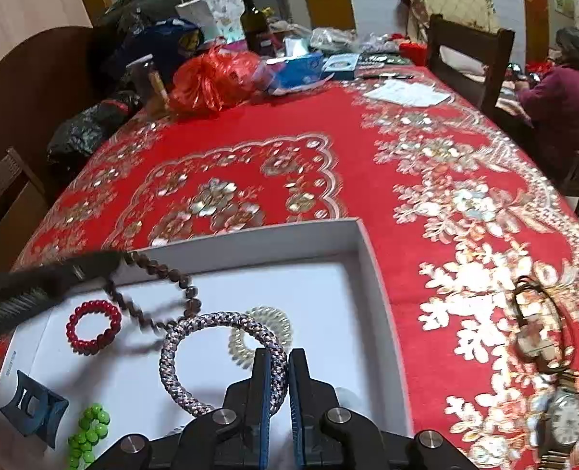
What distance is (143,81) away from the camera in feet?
2.072

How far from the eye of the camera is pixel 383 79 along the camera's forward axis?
58.5 cm

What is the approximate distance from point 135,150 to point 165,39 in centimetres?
37.0

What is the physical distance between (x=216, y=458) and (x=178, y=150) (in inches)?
19.13

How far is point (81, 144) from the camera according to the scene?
687mm

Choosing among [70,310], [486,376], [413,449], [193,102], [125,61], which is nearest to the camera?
[413,449]

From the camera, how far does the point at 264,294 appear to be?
215 mm

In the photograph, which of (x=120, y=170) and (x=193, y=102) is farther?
(x=193, y=102)

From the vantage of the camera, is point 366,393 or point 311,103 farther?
point 311,103

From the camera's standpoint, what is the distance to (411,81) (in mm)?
567

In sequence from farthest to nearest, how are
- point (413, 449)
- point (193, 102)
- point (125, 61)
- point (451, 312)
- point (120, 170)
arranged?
1. point (125, 61)
2. point (193, 102)
3. point (120, 170)
4. point (451, 312)
5. point (413, 449)

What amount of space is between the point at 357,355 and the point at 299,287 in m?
0.068

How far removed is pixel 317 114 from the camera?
0.463 m

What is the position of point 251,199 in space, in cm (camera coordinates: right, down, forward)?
(-4.0, -3.8, 31.2)

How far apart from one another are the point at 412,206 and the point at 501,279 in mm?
107

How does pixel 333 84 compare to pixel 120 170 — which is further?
pixel 333 84

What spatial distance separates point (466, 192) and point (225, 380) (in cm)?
28.3

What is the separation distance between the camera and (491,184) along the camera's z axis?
10.72 inches

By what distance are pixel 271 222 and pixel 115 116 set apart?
88.7cm

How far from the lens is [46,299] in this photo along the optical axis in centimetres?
8.6

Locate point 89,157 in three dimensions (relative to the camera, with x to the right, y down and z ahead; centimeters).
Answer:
(-57.3, -25.4, 70.4)

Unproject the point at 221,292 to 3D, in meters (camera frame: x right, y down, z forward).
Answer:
(-0.053, 0.044, 0.224)

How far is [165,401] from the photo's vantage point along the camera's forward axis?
0.531ft
